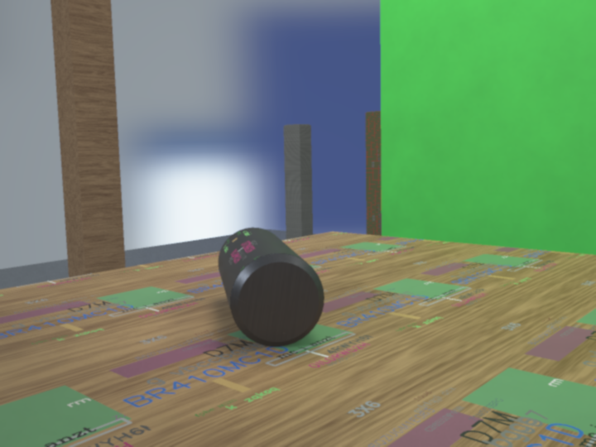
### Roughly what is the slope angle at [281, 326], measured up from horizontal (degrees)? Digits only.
90

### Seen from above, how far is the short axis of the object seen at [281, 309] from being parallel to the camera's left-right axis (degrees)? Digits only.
10

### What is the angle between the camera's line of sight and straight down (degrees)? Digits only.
83

